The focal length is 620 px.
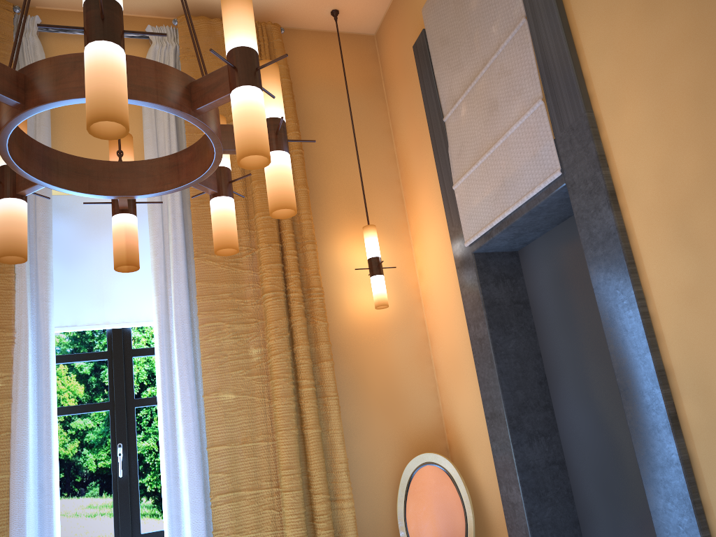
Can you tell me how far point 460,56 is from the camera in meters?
3.43

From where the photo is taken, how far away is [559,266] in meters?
3.15

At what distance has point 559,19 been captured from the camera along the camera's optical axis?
8.55 feet

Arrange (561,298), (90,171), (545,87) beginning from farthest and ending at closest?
(561,298) → (545,87) → (90,171)

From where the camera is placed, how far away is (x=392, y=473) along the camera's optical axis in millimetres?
3721

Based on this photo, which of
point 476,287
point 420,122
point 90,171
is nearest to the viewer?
point 90,171

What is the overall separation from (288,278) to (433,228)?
0.97m

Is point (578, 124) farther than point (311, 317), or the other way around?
point (311, 317)

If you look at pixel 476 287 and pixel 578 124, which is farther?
pixel 476 287

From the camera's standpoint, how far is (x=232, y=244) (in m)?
2.18

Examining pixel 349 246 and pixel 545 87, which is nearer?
pixel 545 87

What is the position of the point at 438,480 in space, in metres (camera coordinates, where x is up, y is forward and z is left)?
(-1.14, 3.55, -0.46)

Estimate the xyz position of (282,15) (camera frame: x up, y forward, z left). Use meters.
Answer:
(1.86, 4.34, 0.53)

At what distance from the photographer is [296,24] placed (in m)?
4.45

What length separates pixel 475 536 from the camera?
361 cm

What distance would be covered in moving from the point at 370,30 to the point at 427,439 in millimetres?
2975

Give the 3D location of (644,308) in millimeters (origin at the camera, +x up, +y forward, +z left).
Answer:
(-97, 2270, -1048)

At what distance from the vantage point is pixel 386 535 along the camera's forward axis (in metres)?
3.60

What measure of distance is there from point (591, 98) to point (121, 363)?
2891 millimetres

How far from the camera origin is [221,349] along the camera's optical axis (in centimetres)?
349

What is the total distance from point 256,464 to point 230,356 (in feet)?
1.99

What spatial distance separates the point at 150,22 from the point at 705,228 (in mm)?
3644

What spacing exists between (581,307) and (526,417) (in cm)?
64
